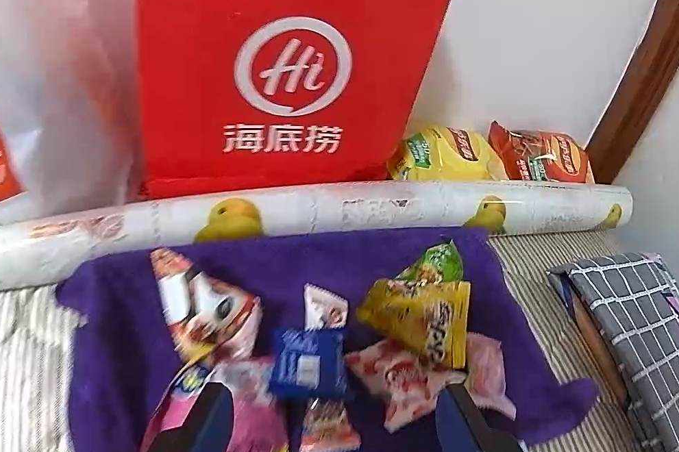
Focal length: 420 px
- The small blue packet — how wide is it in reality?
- That'd be about 4.3 cm.
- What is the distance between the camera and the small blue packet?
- Roughly 25.6 cm.
